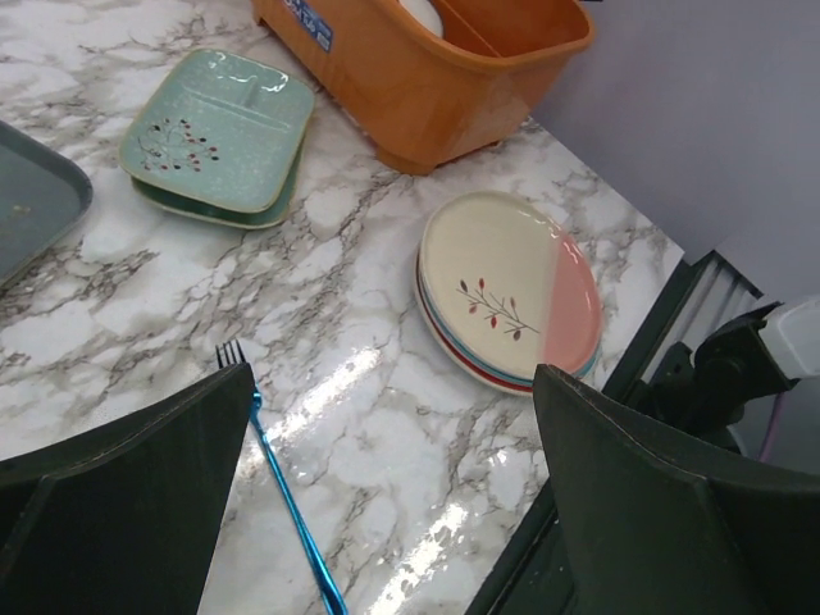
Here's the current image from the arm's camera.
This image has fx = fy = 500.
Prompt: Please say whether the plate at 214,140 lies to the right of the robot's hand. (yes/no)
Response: No.

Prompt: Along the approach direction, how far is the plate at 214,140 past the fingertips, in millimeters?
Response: 348 mm.

